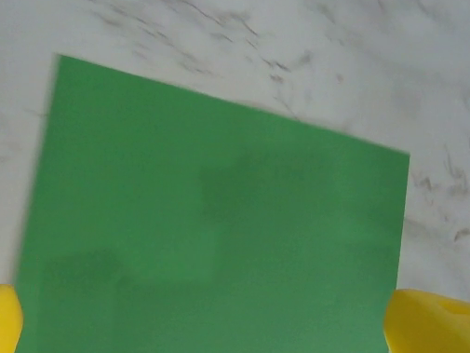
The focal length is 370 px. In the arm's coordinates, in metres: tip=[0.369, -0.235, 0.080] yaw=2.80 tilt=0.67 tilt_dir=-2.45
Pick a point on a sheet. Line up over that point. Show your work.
Sheet: pixel (219, 251)
Where the gripper would land: (144, 268)
Offset right in the picture ≈ 0.034 m
Offset up in the picture ≈ 0.006 m
Picture right, in the arm's axes = (cos(yaw), sin(yaw)) = (cos(2.80), sin(2.80)) = (-0.942, 0.335)
Picture up, in the arm's axes = (-sin(yaw), cos(yaw)) = (-0.335, -0.942)
Move = offset right × picture right + offset up × picture up = 0.034 × (-0.942, 0.335) + 0.006 × (-0.335, -0.942) = (-0.034, 0.006) m
Target = tip + move = (0.369, -0.235) + (-0.034, 0.006) = (0.335, -0.229) m
Distance to move = √((-0.034)² + 0.006²) = 0.035 m
Lined up already (within 0.02 m)? 0.035 ≥ 0.02, so no
